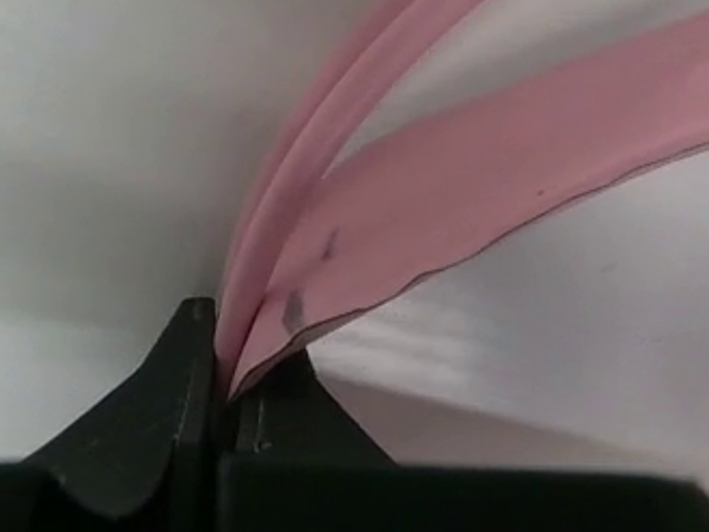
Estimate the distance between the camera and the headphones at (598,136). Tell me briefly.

97mm.

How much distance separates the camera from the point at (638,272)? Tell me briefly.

Looks like 167mm.

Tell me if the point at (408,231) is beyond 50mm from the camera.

Yes

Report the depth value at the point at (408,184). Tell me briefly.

Approximately 103mm.

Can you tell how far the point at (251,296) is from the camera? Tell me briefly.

Roughly 107mm.

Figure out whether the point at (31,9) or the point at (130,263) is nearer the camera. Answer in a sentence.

That would be the point at (31,9).

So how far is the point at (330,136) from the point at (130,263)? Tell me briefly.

About 54mm, straight-line.

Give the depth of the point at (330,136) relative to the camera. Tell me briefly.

Roughly 101mm from the viewpoint.

